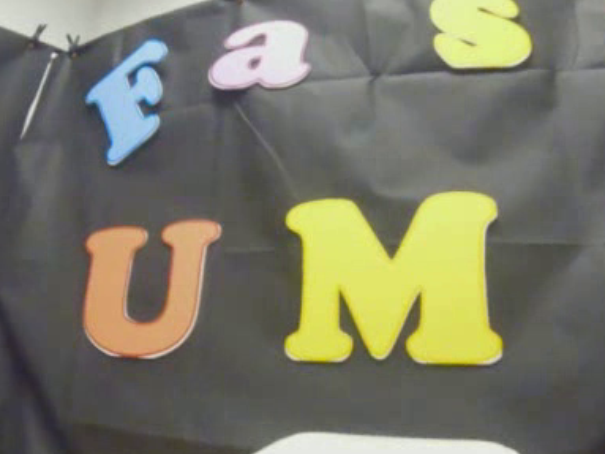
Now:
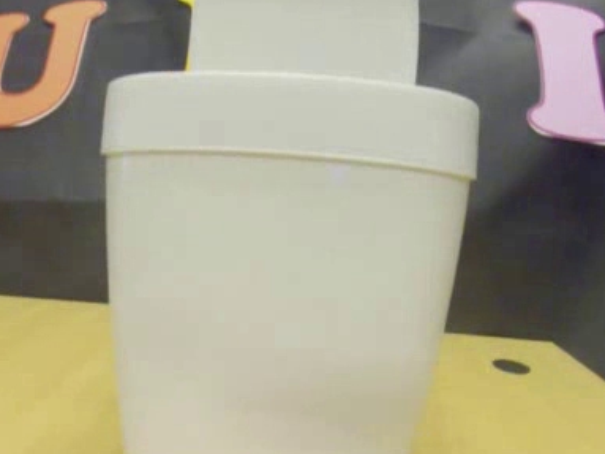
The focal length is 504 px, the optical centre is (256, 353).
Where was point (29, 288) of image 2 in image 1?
out of view
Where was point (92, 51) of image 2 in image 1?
[211, 283]
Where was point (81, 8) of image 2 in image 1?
[196, 230]
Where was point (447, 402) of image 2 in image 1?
out of view
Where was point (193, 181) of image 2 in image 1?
out of view
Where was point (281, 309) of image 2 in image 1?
out of view
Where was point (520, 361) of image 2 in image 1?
out of view
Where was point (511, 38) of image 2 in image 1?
out of view
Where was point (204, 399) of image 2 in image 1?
out of view
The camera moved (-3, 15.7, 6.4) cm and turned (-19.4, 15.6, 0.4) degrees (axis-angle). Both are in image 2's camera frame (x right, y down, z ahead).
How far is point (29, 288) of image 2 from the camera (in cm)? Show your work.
Match in image 1: out of view, so can't triangulate
Estimated depth ≈ 83.9 cm
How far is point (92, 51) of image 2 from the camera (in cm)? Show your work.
Match in image 1: (211, 283)
Lens distortion: too large to triangulate
Estimated depth ≈ 68.0 cm
